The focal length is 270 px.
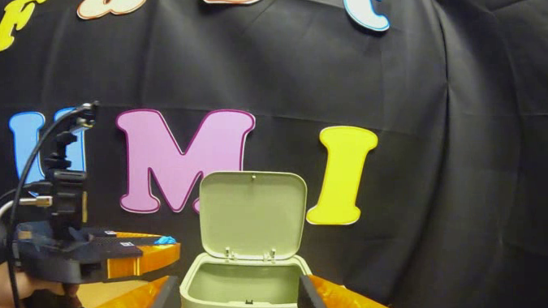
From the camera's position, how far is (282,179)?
443 mm

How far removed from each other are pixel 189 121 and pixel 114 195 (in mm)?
305

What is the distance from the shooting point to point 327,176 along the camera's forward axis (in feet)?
2.138

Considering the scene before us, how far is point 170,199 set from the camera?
60.6 centimetres

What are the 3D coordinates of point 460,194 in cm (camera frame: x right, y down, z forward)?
(56.5, 12.1, 62.1)

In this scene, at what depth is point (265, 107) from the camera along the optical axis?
61.8 centimetres

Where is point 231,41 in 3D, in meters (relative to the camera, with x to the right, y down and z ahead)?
(-0.097, -0.327, 0.603)

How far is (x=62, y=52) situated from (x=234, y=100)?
0.556 metres

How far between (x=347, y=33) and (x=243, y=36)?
29.3 cm

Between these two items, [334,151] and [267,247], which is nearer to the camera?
[267,247]

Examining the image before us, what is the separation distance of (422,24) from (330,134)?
602 millimetres

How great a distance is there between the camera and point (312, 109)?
633 mm

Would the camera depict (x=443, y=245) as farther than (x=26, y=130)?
Yes

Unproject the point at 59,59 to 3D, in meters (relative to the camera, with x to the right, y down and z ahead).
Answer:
(-0.600, -0.335, 0.514)

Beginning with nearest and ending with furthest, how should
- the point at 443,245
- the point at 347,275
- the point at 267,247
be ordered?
the point at 267,247
the point at 443,245
the point at 347,275

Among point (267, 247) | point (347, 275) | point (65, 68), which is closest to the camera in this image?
point (267, 247)

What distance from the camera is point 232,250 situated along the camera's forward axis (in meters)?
0.461

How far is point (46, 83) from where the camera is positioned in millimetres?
509

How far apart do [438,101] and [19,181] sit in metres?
1.331

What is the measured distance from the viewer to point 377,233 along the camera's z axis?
2.340 feet

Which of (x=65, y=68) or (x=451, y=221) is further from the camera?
(x=451, y=221)

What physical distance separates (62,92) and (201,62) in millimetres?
411

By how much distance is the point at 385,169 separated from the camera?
26.82 inches
